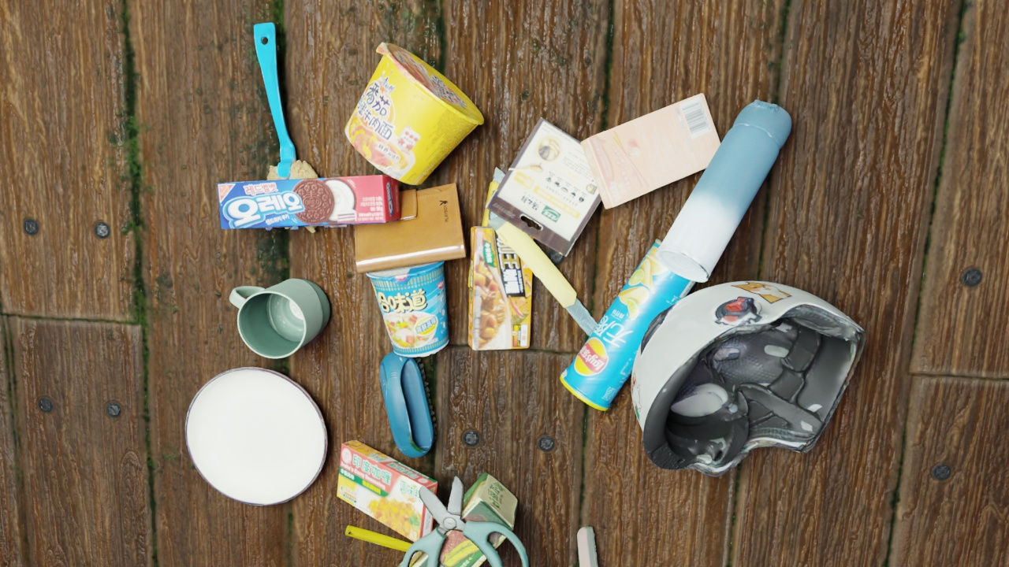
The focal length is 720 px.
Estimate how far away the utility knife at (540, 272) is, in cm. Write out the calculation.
Opposite edges: (493, 216), (596, 326)
Actual span parallel to the image plane ≈ 18.5 cm
Span in pixels = √((596 - 493)² + (326 - 216)²) = 151 px
Depth = focal length × actual span / span in pixels = 720 × 18.5 / 151 = 88.2 cm
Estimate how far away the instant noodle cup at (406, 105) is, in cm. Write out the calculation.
Opposite edges: (379, 45), (476, 127)
Actual span parallel to the image plane ≈ 14.7 cm
Span in pixels = √((476 - 379)² + (127 - 45)²) = 127 px
Depth = focal length × actual span / span in pixels = 720 × 14.7 / 127 = 83.3 cm
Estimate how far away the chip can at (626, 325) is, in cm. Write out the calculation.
Opposite edges: (669, 270), (578, 399)
Actual span parallel to the image plane ≈ 19.2 cm
Span in pixels = √((669 - 578)² + (399 - 270)²) = 158 px
Depth = focal length × actual span / span in pixels = 720 × 19.2 / 158 = 87.5 cm
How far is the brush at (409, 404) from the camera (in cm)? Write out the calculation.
Opposite edges: (393, 351), (418, 457)
Actual span parallel to the image plane ≈ 13.9 cm
Span in pixels = √((418 - 393)² + (457 - 351)²) = 109 px
Depth = focal length × actual span / span in pixels = 720 × 13.9 / 109 = 91.8 cm
